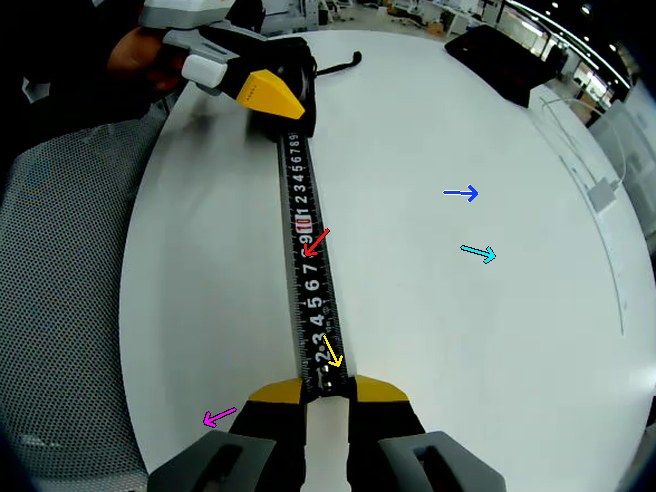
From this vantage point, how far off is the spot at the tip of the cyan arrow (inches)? approx. 5.7 inches
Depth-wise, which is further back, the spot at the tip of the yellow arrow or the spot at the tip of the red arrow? the spot at the tip of the red arrow
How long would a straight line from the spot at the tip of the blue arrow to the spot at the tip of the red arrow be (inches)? approx. 5.9 inches
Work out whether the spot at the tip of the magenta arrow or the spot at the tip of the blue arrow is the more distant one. the spot at the tip of the blue arrow
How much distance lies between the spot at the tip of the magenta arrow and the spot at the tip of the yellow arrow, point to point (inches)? approx. 3.9 inches
